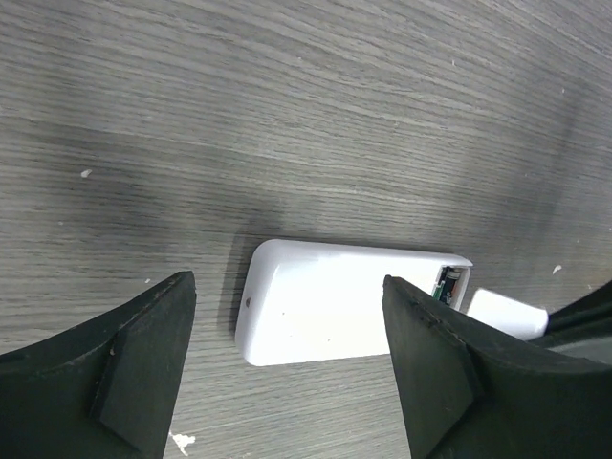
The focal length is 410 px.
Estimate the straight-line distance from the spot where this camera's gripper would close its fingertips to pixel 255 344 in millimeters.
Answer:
38

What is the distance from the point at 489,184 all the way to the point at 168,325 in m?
0.20

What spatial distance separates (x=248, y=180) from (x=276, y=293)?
47 millimetres

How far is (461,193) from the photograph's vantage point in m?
0.23

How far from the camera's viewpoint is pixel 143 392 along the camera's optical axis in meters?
0.10

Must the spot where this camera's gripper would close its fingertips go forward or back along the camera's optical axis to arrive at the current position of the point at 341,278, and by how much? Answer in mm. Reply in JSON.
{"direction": "forward", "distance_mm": 33}

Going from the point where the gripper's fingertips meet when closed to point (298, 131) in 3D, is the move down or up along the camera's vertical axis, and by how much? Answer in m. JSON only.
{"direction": "up", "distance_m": 0.059}

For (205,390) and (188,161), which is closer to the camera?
(188,161)

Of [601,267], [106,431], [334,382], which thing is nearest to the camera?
[106,431]

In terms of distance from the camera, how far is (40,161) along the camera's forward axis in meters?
0.13

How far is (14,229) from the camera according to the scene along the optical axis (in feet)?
0.42

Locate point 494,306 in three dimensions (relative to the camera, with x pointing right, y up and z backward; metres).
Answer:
(0.093, -0.038, -0.204)

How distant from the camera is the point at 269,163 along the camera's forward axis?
16.7 cm

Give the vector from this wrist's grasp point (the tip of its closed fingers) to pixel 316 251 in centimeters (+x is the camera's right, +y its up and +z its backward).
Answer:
(1.1, 0.9, -2.3)

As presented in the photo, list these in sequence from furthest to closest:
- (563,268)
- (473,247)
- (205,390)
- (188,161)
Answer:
(563,268), (473,247), (205,390), (188,161)

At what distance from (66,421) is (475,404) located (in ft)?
0.23

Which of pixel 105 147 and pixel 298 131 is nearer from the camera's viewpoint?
pixel 105 147

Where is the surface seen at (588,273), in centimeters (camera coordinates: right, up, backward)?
(23.0, -3.5, -33.9)

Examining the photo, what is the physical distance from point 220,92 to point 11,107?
6.5 cm

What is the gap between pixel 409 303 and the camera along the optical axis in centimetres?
11.6

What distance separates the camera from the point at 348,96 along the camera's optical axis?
0.579 feet

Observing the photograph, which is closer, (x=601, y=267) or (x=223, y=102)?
(x=223, y=102)

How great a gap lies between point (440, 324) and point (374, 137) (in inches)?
4.50

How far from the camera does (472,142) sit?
0.22m

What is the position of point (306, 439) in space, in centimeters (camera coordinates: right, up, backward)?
(0.0, -11.7, -22.8)

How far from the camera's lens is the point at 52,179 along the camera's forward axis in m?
0.13

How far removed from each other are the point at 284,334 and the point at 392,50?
13.2 centimetres
